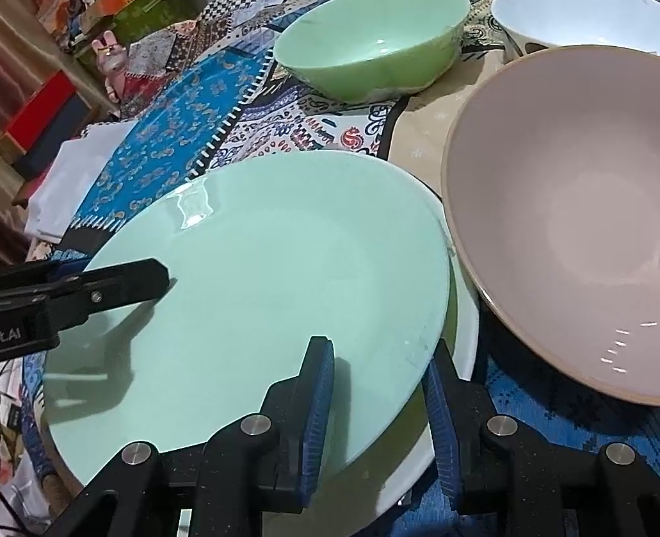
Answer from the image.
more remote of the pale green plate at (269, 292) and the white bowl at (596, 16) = The white bowl.
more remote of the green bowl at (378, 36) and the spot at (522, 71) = The green bowl at (378, 36).
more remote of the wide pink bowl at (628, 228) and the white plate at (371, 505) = The wide pink bowl.
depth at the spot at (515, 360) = 13.1 centimetres.
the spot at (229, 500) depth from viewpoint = 5.9 centimetres.
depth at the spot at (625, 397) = 7.7 centimetres.
